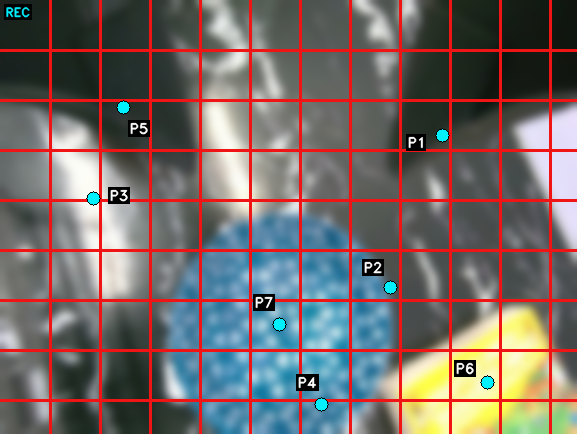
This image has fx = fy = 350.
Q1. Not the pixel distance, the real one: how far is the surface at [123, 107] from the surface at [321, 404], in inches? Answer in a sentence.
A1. The segment joining the surface at [123, 107] and the surface at [321, 404] has a length of 7.0 inches.

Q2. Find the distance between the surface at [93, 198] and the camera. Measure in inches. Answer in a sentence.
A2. The camera depth at the surface at [93, 198] is 9.0 inches.

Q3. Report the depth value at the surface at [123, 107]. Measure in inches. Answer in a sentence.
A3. The camera's distance to the surface at [123, 107] comes out to 3.3 inches.

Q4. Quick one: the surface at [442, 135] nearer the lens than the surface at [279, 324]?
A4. yes

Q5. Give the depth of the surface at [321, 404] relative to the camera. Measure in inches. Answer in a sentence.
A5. The photo places the surface at [321, 404] at a depth of 7.6 inches.

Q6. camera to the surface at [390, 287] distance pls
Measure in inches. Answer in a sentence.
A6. The surface at [390, 287] sits 10.4 inches from the camera.

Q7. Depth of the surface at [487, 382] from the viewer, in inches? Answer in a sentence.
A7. The z-distance from the camera to the surface at [487, 382] is 9.4 inches.

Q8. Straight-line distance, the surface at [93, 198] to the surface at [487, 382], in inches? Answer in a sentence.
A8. From the surface at [93, 198] to the surface at [487, 382] it is 11.5 inches.

